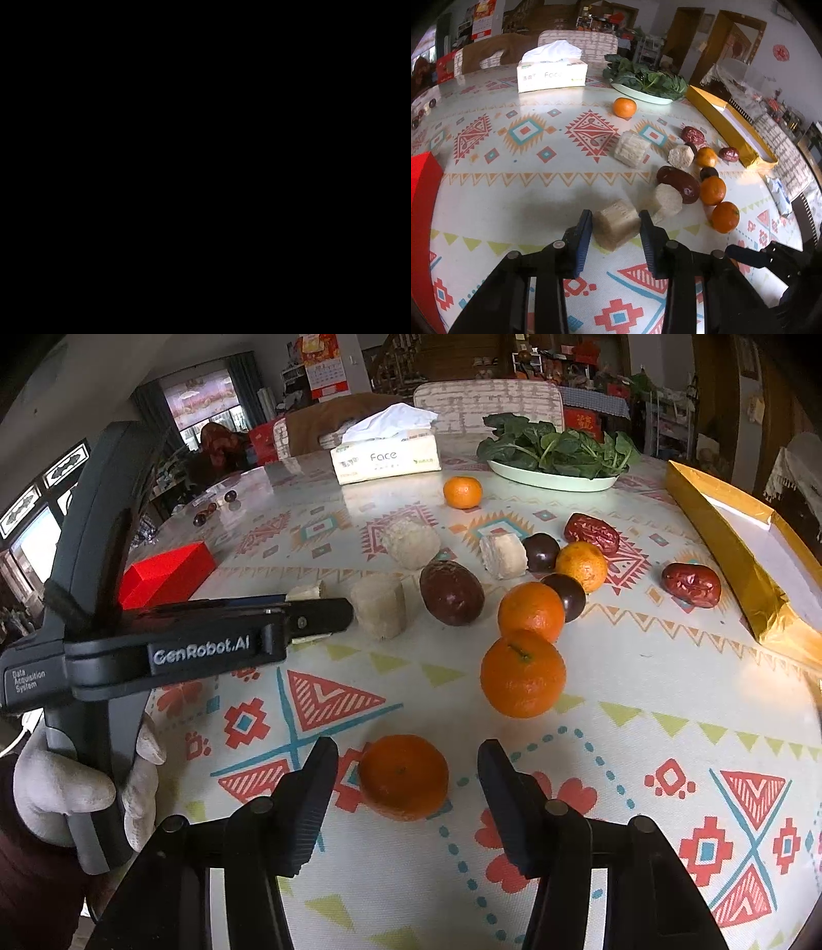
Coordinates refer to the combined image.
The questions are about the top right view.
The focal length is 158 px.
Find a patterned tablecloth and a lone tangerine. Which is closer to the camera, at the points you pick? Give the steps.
Patterned tablecloth: pixel (513, 185), depth ≈ 12.7 cm
Lone tangerine: pixel (624, 107), depth ≈ 21.7 cm
Compare the depths: 12.7 < 21.7
Answer: patterned tablecloth
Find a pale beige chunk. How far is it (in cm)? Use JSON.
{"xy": [615, 226], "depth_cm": 9.7}
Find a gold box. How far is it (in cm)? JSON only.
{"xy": [731, 126], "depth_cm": 27.3}
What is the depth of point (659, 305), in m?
0.090
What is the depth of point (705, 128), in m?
0.307
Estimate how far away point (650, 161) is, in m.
0.189
